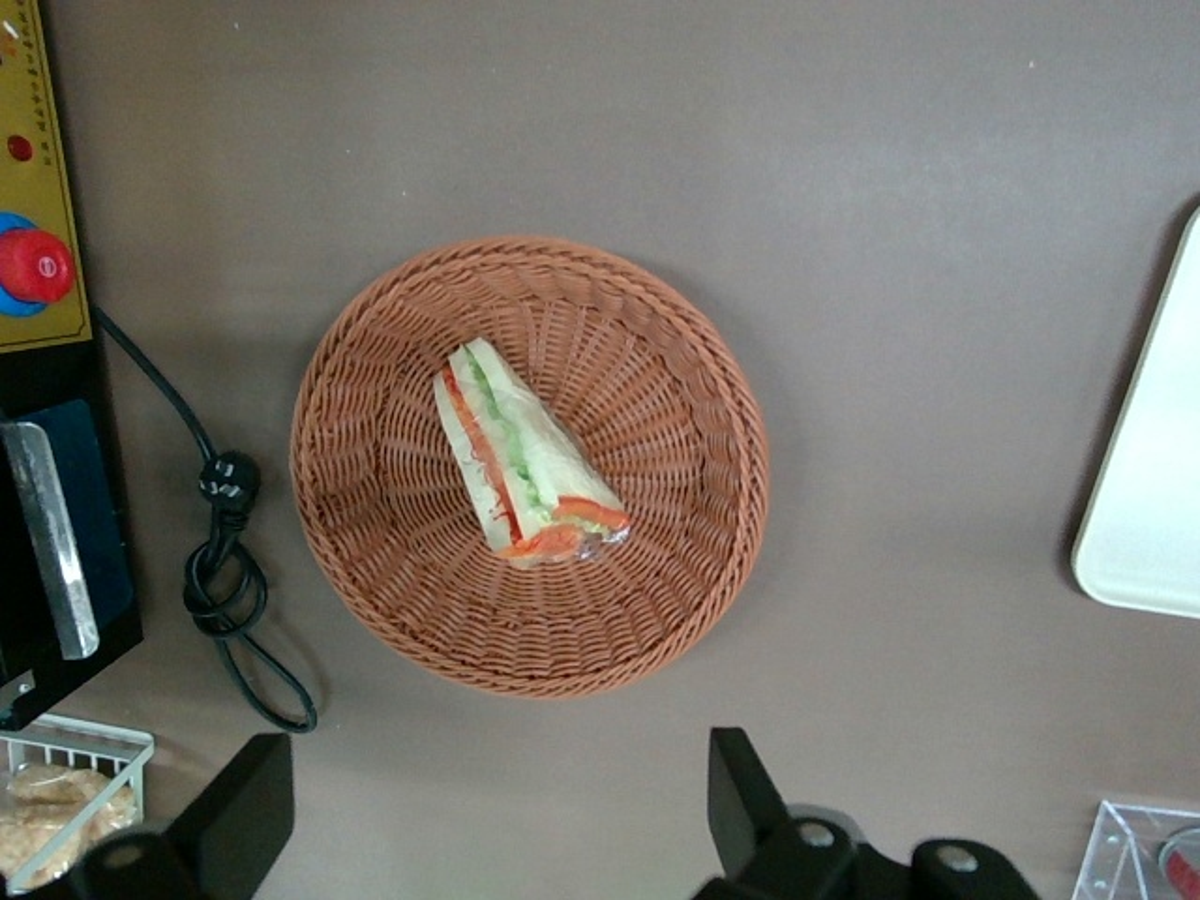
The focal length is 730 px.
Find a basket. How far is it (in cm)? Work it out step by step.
Position in the image: (704, 544)
Edges: (291, 466), (767, 466)
Span in the image = 767 - 291 = 476 px
True span ≈ 28.8 cm
Depth = focal length × true span / span in the image = 730 × 28.8 / 476 = 44.2 cm
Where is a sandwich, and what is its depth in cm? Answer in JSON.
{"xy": [525, 454], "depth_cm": 41.8}
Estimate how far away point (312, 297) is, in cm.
48.3
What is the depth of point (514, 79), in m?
0.439
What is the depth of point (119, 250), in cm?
48.5
